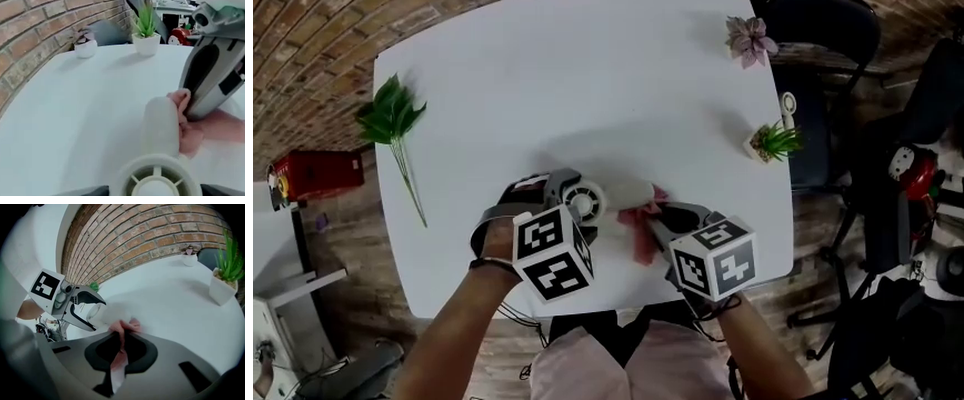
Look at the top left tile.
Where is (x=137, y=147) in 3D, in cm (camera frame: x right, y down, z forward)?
(1.7, 5.9, 13.3)

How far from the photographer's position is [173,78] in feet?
0.693

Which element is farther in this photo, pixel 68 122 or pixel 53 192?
pixel 68 122

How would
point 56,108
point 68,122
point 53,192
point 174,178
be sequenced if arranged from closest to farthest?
1. point 174,178
2. point 53,192
3. point 68,122
4. point 56,108

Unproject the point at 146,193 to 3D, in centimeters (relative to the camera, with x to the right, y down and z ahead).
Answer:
(1.1, 5.4, 5.4)

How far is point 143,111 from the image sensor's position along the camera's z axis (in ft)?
0.559

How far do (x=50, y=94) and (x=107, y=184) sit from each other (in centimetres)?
23.1

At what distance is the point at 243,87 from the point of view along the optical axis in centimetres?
16.5

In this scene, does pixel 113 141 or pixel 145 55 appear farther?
pixel 145 55

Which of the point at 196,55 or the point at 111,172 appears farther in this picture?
the point at 196,55

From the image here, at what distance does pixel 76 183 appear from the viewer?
0.117 meters

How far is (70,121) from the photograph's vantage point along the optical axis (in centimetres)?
19.0

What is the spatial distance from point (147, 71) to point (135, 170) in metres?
0.206

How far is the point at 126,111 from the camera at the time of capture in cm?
17.8

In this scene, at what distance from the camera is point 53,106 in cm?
22.9

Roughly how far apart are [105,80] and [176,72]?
5.46 inches

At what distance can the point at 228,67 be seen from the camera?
8.2cm

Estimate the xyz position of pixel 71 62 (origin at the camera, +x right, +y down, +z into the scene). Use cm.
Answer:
(-14.6, -10.4, 35.7)

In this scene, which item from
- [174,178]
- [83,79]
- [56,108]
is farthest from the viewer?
[83,79]

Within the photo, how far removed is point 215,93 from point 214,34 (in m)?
0.074

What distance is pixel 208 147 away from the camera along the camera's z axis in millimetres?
108

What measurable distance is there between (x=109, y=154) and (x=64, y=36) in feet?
1.749

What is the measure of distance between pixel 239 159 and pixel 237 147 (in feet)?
0.051
